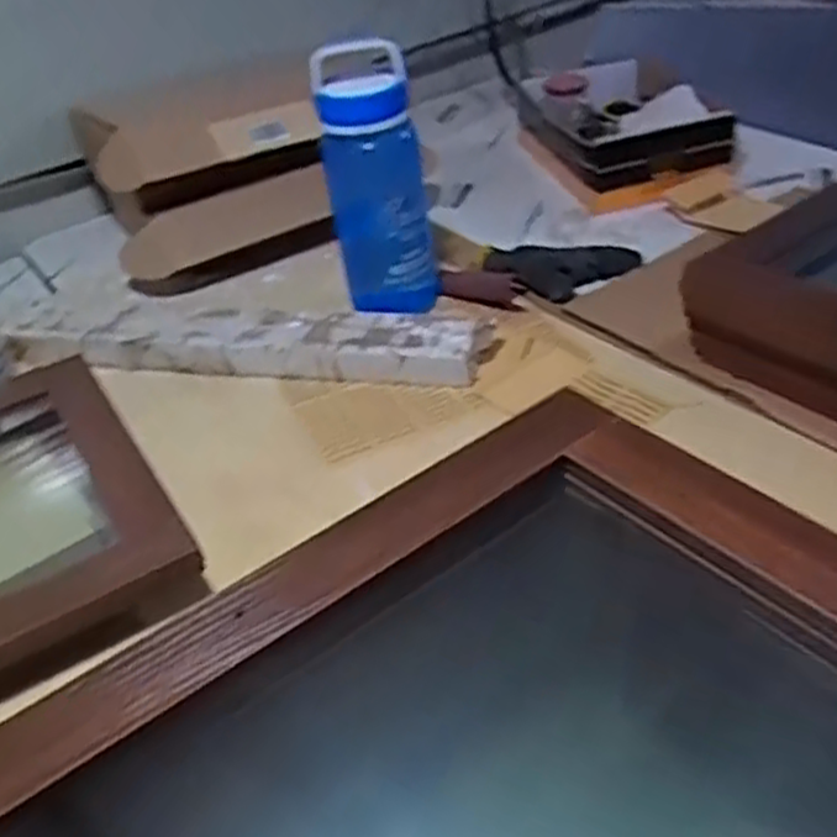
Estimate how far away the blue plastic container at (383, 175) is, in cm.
93.2
